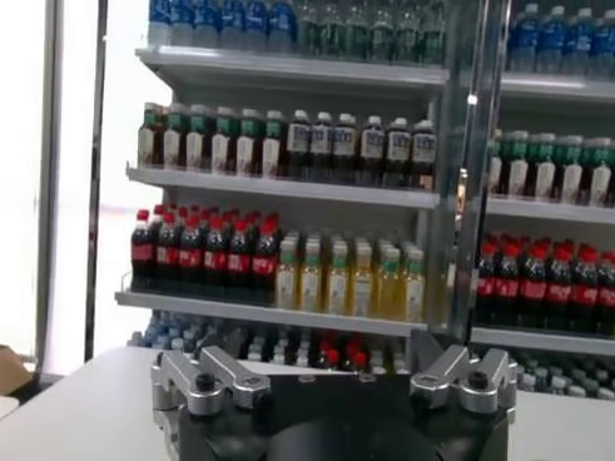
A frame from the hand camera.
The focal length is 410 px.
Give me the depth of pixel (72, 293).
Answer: Pixel (72, 293) lies at roughly 1.91 metres from the camera.
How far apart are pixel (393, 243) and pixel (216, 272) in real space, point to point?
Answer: The real-world distance between pixel (393, 243) and pixel (216, 272) is approximately 0.56 metres.
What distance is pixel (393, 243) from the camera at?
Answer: From the viewpoint of this photo, pixel (393, 243) is 1.32 metres away.
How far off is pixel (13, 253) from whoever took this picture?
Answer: Pixel (13, 253) lies at roughly 1.92 metres from the camera.
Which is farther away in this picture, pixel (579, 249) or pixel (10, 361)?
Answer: Of the pair pixel (579, 249) and pixel (10, 361), the one farther out is pixel (10, 361).
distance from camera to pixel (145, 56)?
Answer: From the viewpoint of this photo, pixel (145, 56) is 1.20 metres away.
